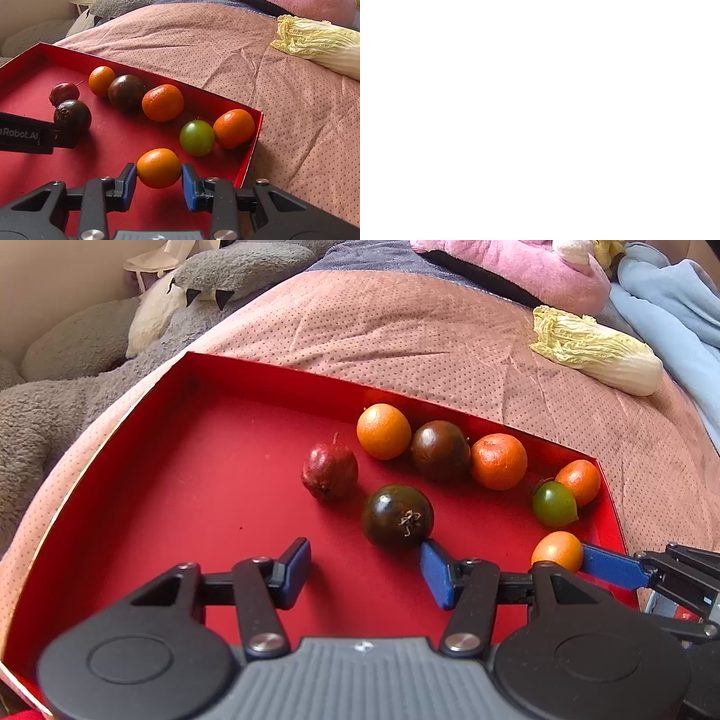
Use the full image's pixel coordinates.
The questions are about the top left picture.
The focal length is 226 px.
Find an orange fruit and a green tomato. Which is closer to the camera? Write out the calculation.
Orange fruit: pixel (159, 168), depth ≈ 13.2 cm
Green tomato: pixel (197, 137), depth ≈ 18.5 cm
Comparison: 13.2 < 18.5
Closer to the camera: orange fruit
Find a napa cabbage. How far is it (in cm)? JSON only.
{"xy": [334, 51], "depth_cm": 25.4}
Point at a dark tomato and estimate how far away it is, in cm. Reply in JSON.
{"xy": [72, 116], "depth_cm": 19.3}
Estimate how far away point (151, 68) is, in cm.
29.8
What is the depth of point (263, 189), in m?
0.084
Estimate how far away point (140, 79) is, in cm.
24.7
